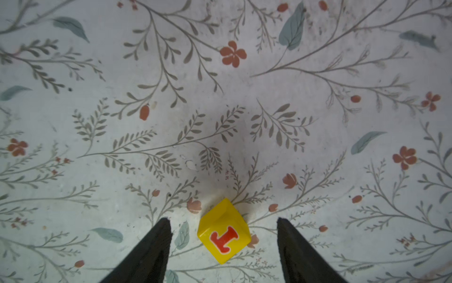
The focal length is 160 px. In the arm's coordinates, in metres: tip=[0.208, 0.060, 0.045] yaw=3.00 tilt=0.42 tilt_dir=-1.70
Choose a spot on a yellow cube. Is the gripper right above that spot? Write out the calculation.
Yellow cube: pixel (223, 230)
Spot straight below the gripper: (225, 211)
Gap right in the image ≈ -0.001 m
Gap up in the image ≈ -0.011 m
Image right, in the arm's axes = (cos(yaw), sin(yaw)) = (cos(3.00), sin(3.00)) = (-0.990, 0.141)
Image up, in the arm's axes = (-sin(yaw), cos(yaw)) = (-0.141, -0.990)
Move = gap right * image right + gap up * image up = -0.001 * (-0.990, 0.141) + (-0.011) * (-0.141, -0.990) = (0.003, 0.011) m
New position = tip + move = (0.208, 0.060) + (0.003, 0.011) = (0.211, 0.071) m
Distance to move = sqrt(0.003^2 + 0.011^2) = 0.011 m
Lined up (within 0.02 m)? 0.011 < 0.02, so yes
